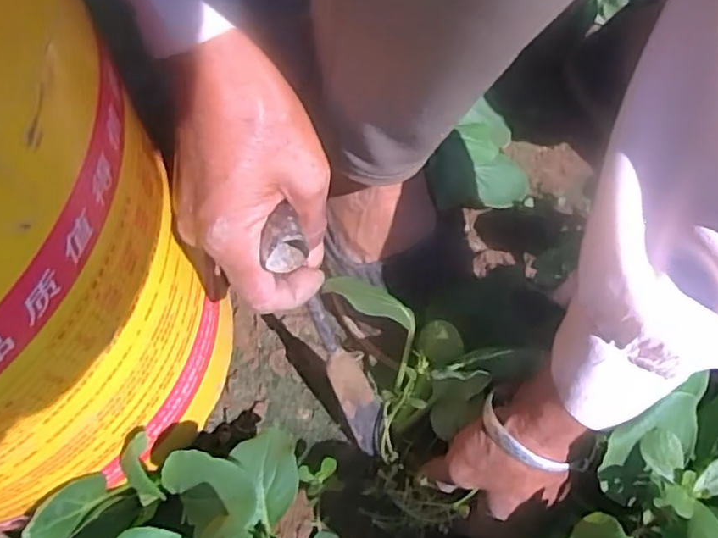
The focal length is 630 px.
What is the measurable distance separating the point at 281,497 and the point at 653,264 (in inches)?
9.48

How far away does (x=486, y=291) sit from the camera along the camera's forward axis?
1.388 feet

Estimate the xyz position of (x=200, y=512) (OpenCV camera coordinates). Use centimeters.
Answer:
(-8.4, 12.9, 33.1)

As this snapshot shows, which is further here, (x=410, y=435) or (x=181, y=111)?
(x=410, y=435)

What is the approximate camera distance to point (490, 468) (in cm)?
33.4

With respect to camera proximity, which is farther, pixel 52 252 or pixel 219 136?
pixel 219 136

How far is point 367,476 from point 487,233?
20.7 centimetres

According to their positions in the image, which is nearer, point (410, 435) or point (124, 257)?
point (124, 257)

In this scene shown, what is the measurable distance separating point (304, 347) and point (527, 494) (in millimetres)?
197

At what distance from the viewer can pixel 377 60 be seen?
249mm

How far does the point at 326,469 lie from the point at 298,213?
0.593 feet

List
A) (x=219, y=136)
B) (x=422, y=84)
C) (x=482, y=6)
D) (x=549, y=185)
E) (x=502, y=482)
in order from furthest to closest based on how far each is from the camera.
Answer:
(x=549, y=185), (x=502, y=482), (x=219, y=136), (x=422, y=84), (x=482, y=6)

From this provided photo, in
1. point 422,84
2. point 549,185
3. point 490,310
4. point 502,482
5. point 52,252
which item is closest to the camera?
point 52,252

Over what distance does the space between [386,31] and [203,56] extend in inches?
3.50

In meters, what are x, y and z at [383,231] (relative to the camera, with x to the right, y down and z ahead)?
(0.016, -0.025, 0.425)

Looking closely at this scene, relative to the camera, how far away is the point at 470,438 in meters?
0.346

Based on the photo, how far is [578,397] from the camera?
0.296 m

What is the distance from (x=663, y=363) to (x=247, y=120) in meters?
0.205

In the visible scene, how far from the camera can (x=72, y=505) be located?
335mm

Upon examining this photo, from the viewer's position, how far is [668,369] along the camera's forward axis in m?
0.266

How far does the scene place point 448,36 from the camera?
206 millimetres

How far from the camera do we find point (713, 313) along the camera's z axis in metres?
0.256

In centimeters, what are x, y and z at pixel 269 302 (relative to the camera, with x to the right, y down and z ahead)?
(-4.4, 1.7, 31.5)
